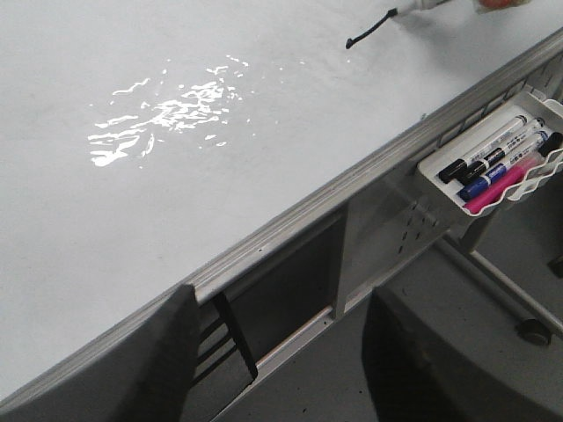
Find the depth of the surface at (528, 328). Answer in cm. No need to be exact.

107 centimeters

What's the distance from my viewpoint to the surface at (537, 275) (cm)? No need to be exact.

116 centimeters

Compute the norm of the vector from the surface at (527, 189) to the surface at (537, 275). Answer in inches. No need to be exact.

32 inches

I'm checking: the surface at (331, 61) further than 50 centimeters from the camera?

no

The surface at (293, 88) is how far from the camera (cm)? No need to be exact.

29 centimeters

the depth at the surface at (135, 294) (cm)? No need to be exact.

26 centimeters

